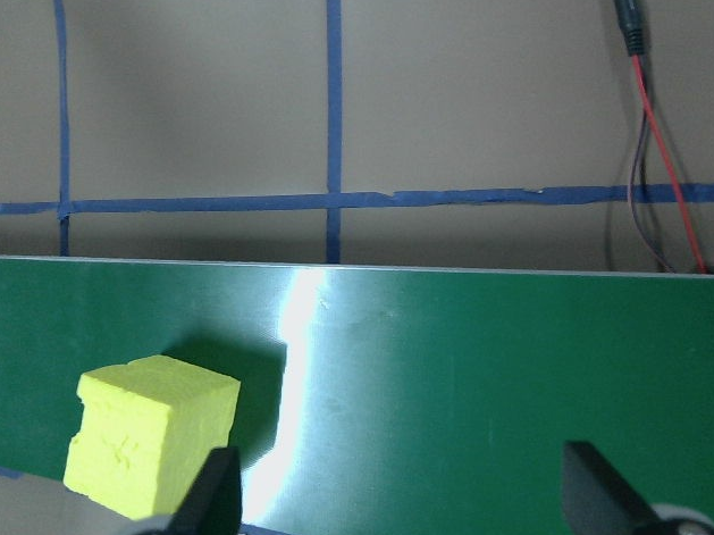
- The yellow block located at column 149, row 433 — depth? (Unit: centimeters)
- 24.6 centimeters
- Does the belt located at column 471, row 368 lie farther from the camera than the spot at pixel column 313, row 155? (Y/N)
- N
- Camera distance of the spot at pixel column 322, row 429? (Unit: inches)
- 11.1 inches
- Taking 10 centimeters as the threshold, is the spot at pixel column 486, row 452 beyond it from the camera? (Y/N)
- Y
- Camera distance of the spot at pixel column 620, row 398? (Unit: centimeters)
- 23.2 centimeters
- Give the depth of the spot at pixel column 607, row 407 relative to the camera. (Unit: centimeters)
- 23.4 centimeters
